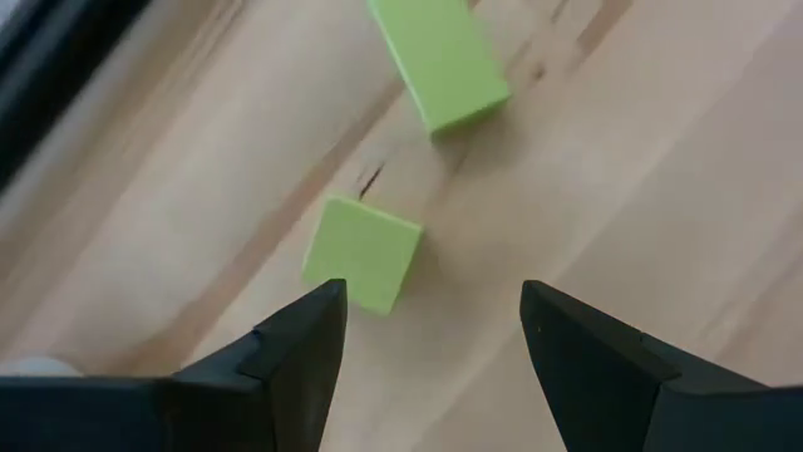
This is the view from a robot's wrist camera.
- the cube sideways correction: left: 2.3 centimeters
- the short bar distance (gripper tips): 8.0 centimeters
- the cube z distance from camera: 12.3 centimeters
